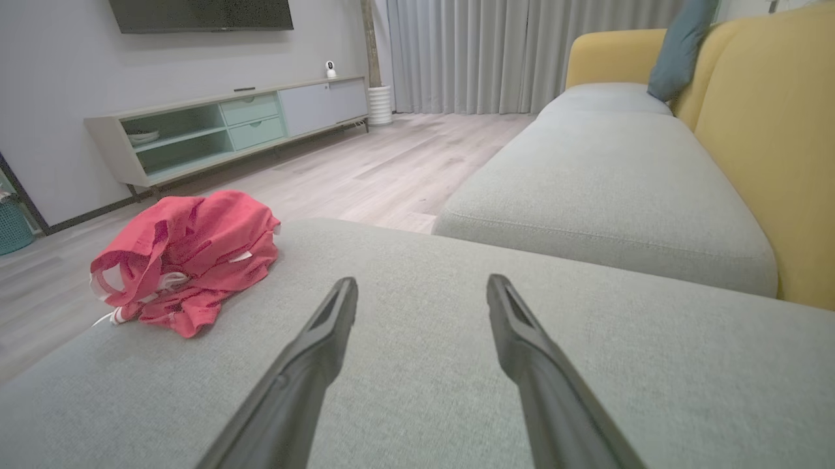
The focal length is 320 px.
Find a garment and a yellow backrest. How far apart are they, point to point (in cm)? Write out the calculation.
Garment: pixel (192, 251), depth: about 35.7 cm
Yellow backrest: pixel (766, 113), depth: about 61.6 cm
Offset across the image: about 101.6 cm
Depth offset = 61.6 - 35.7 = 25.9 cm
Straight-line distance = sqrt(offset across the image^2 + depth offset^2) = sqrt(101.6^2 + 25.9^2) = 104.8 cm
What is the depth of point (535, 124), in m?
1.207
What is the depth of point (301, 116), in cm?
245.1
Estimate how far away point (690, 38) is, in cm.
124.8
